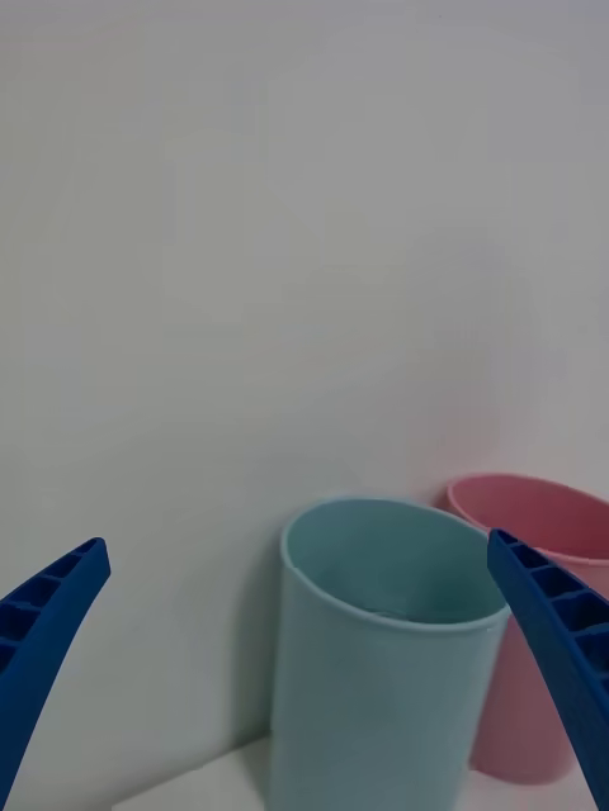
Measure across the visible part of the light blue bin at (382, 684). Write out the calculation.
Actual size: about 14.1 cm
Opposite edges: (277, 652), (494, 664)
Size in the image = sqrt((494 - 277)^2 + (664 - 652)^2) = 217 px
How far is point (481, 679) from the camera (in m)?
0.313
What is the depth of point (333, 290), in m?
0.368
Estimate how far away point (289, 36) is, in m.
0.307
